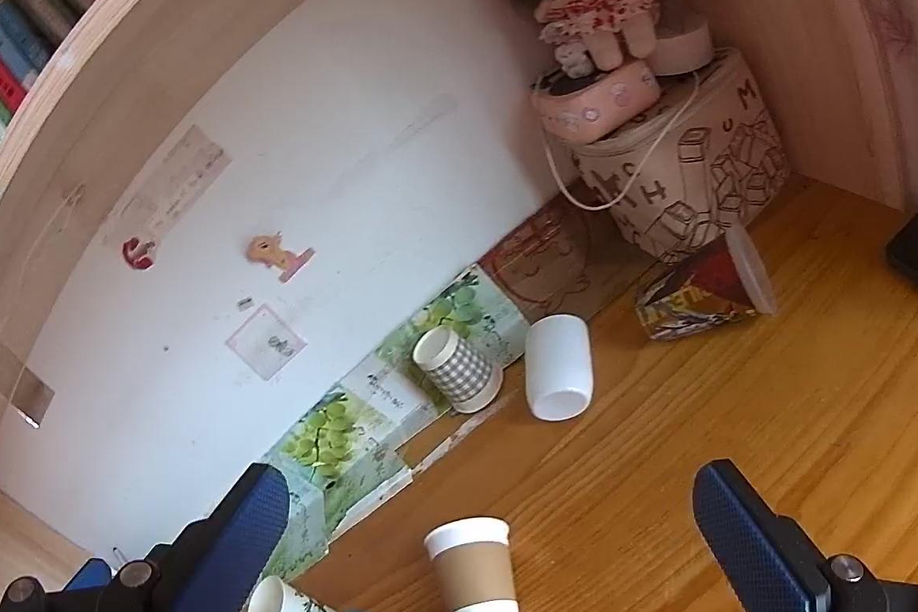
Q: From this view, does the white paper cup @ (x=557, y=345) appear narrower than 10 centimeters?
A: Yes.
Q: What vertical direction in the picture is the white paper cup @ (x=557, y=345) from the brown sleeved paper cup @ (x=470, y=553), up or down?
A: Up.
